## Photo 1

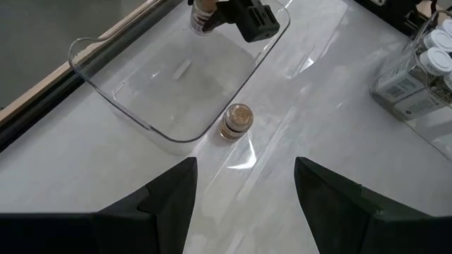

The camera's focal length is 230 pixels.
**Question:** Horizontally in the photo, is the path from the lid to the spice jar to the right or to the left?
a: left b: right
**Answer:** a

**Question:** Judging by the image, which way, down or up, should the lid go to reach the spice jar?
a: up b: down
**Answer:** b

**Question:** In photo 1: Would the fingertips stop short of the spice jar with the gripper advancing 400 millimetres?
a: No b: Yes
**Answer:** a

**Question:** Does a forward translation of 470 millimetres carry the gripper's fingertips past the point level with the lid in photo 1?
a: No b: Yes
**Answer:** b

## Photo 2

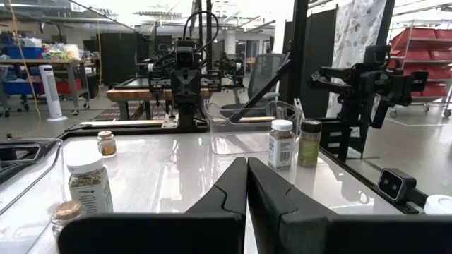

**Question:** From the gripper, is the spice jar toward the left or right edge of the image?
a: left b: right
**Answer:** b

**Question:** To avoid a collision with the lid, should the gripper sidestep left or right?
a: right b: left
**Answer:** b

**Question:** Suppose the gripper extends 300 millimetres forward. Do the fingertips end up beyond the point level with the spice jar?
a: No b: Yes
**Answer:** a

